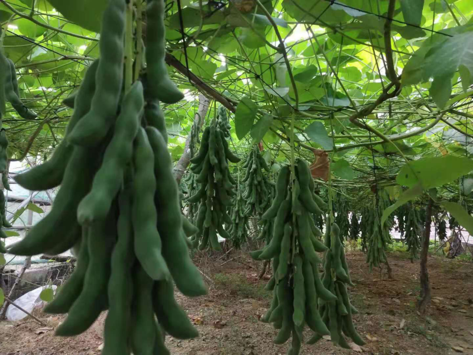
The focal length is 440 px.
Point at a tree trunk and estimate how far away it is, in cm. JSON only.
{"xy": [424, 262], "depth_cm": 321.5}
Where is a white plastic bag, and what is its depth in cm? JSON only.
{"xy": [25, 304], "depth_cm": 282.9}
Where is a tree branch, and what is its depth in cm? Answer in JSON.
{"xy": [200, 83], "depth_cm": 115.2}
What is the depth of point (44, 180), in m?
0.675
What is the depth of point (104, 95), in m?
0.636
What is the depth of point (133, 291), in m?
0.640
